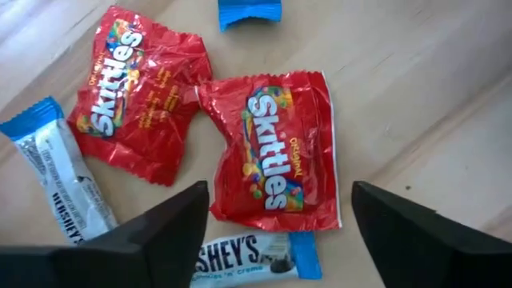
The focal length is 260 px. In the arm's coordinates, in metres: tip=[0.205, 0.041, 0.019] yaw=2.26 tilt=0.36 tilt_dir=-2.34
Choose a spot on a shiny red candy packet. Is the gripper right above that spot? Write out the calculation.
Shiny red candy packet: at (269, 111)
Spot straight below the gripper: (280, 186)
Offset right in the picture ~ -0.006 m
Offset up in the picture ~ 0.036 m
Picture right, in the arm's axes = (cos(yaw), sin(yaw)) = (cos(2.26), sin(2.26)) = (-0.636, 0.772)
Picture up, in the arm's axes = (-sin(yaw), cos(yaw)) = (-0.772, -0.636)
Move = offset right * picture right + offset up * picture up = -0.006 * (-0.636, 0.772) + 0.036 * (-0.772, -0.636) = (-0.024, -0.028) m
Goal = tip + move = (0.205, 0.041) + (-0.024, -0.028) = (0.181, 0.013) m
Distance to move = sqrt((-0.024)**2 + (-0.028)**2) = 0.037 m
Lined up (within 0.02 m)? 0.037 >= 0.02, so no
